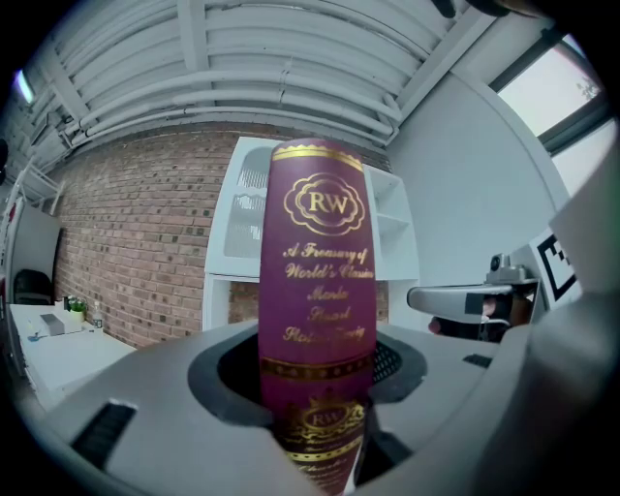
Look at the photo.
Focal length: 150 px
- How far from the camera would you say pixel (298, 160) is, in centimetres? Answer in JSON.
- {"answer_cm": 7.0}
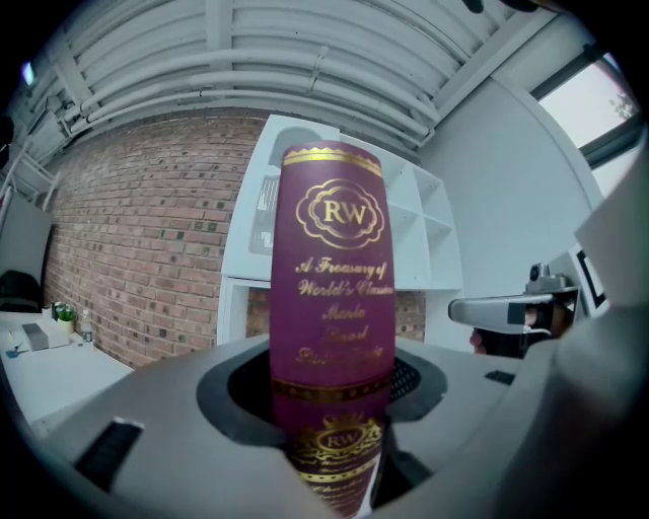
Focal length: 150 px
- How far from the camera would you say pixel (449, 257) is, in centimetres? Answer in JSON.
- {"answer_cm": 69.2}
